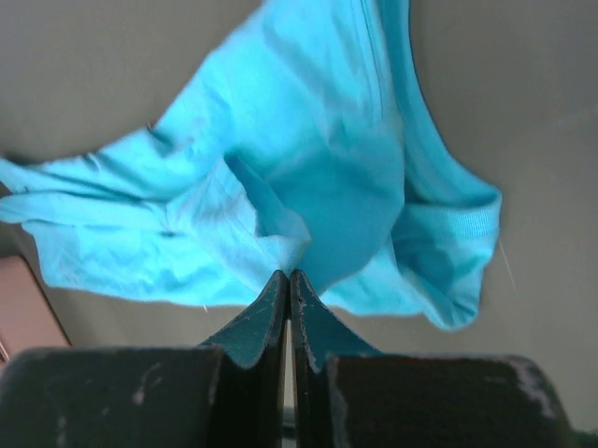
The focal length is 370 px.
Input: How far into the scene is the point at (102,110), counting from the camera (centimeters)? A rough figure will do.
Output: 36
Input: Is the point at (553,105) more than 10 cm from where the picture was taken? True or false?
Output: true
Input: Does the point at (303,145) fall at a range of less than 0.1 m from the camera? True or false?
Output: false
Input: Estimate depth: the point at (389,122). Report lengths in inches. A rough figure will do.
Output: 8
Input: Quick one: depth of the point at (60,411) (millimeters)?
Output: 31
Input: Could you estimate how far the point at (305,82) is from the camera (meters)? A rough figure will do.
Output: 0.23
